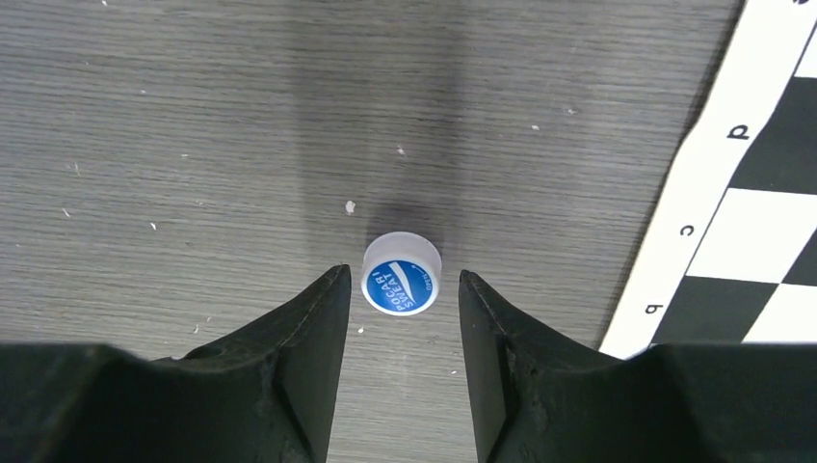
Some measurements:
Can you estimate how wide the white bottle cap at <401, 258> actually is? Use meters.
0.028m.
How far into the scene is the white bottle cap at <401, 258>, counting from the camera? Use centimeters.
14.9cm.
